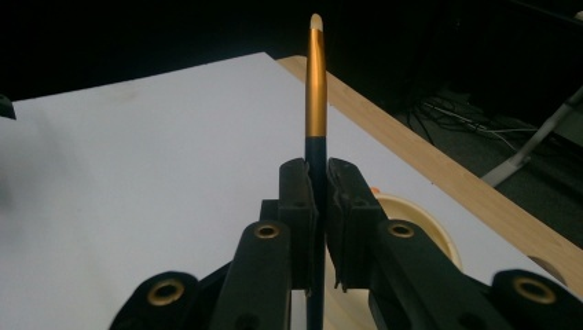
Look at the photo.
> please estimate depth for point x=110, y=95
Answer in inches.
17.2 in
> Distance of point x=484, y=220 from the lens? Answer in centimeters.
38.7 cm
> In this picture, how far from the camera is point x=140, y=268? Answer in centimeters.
26.8 cm
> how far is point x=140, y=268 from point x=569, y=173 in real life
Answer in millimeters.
2051 mm
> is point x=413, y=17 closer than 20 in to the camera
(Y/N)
N
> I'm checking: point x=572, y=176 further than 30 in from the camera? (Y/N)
Y
